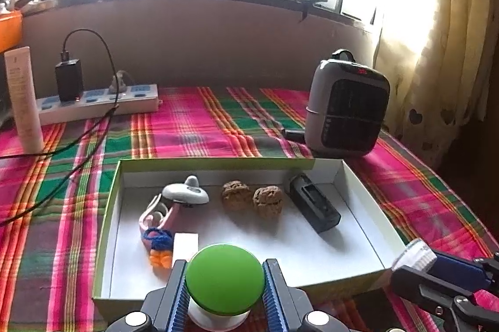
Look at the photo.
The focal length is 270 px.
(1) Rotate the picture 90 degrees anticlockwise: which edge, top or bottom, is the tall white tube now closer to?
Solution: bottom
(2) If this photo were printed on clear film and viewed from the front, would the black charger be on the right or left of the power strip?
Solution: right
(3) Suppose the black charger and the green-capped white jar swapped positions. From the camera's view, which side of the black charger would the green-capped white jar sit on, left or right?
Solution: right
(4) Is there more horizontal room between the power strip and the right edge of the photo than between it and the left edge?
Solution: yes
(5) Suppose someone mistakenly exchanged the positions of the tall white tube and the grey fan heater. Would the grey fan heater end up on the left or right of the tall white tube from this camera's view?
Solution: left
